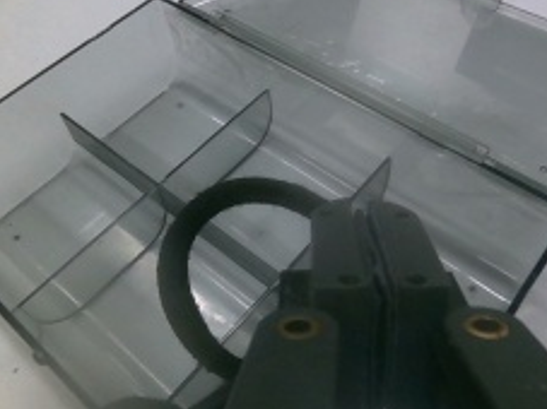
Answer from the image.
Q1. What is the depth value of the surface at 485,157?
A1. Approximately 15.6 centimeters.

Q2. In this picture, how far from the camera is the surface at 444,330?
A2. Somewhere near 6.9 centimeters.

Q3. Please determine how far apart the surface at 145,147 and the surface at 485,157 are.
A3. Around 14.3 centimeters.

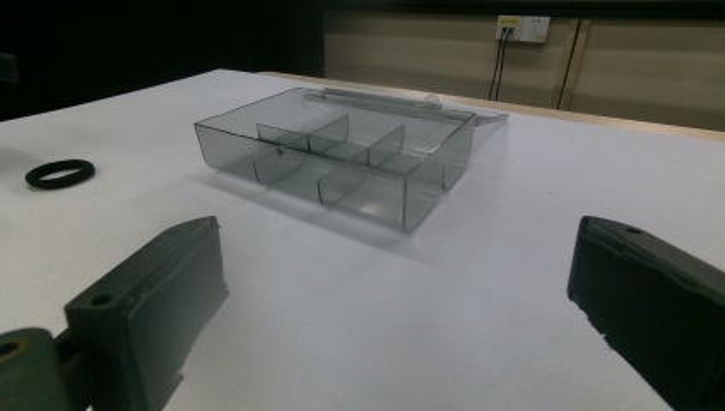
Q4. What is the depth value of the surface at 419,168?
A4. Approximately 20.9 centimeters.

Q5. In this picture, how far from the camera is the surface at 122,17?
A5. Somewhere near 75.4 centimeters.

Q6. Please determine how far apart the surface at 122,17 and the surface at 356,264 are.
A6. Around 84.3 centimeters.

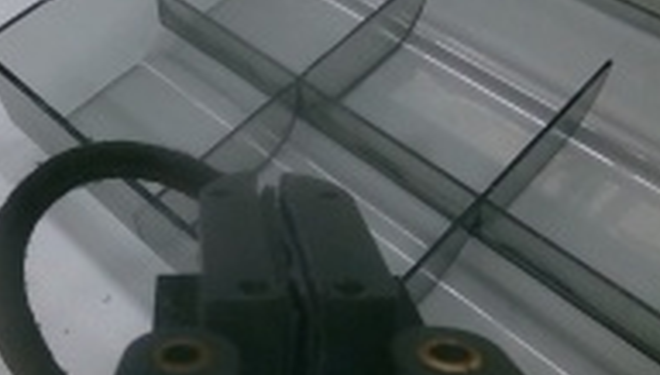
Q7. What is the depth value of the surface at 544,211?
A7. Approximately 21.2 centimeters.

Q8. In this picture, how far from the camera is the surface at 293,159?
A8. Somewhere near 21.7 centimeters.

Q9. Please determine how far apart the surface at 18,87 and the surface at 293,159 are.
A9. Around 8.0 centimeters.

